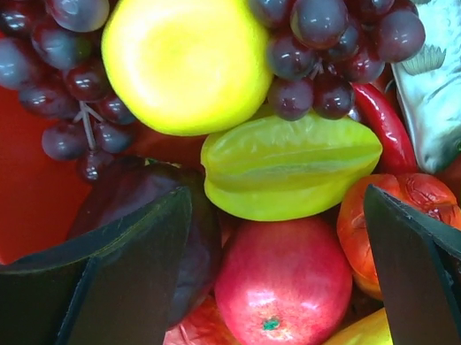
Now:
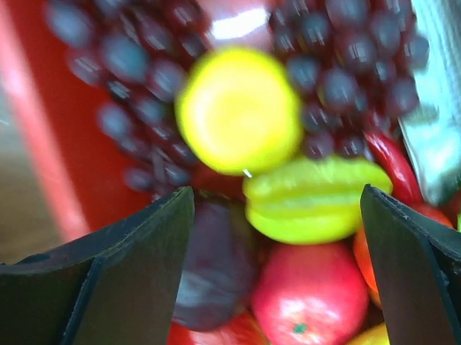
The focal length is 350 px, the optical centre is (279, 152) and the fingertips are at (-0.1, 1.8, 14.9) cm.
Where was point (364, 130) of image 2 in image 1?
[349, 78]
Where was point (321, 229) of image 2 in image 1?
[296, 204]
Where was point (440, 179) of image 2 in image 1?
[440, 140]
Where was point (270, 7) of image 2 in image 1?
out of view
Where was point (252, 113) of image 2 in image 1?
[201, 51]
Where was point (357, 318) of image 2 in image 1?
[339, 309]
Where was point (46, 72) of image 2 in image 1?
out of view
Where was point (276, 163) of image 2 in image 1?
[237, 120]
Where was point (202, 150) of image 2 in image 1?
[134, 103]
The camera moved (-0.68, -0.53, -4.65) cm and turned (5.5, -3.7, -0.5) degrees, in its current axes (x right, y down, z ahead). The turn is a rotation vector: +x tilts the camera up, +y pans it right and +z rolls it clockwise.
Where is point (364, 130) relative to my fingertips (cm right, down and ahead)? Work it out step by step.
In image 1: (349, 78)
Lens distortion: small
With the camera's turn undone = (349, 78) rotated by (-5.5, 3.7, 0.5) degrees = (372, 112)
Parallax in y = 112 - 130 = -18 px
Pixels from centre = 112 - 152 = -40 px
Depth = (focal length × move down - pixels from centre × move ahead) / parallax = (350 × (-0.53) - (-40) × (-4.65)) / (-18) = (-185.5 - 186) / (-18) = -371.5 / (-18) = 20.6 cm
Right of the camera = (x - centre x) × depth / focal length = (364 - 279) × 20.6 / 350 = 5.0 cm
Down from the camera = (y - centre y) × depth / focal length = (130 - 152) × 20.6 / 350 = -1.3 cm
Offset = (right, down, depth) - fingertips = (5.0, -1.3, 20.6) - (-0.1, 1.8, 14.9) = (5.1, -3.1, 5.7) cm
Between the fingers? no
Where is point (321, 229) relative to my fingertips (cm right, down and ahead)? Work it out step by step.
In image 1: (296, 204)
Lens distortion: small, but there's too little parallax to triangulate reliably
Depth by eye ≈ 22.1 cm
Right of the camera = (x - centre x) × depth / focal length = (321 - 279) × 22.1 / 350 = 2.7 cm
Down from the camera = (y - centre y) × depth / focal length = (229 - 152) × 22.1 / 350 = 4.9 cm
Offset = (right, down, depth) - fingertips = (2.7, 4.9, 22.1) - (-0.1, 1.8, 14.9) = (2.8, 3.1, 7.2) cm
Between the fingers? no
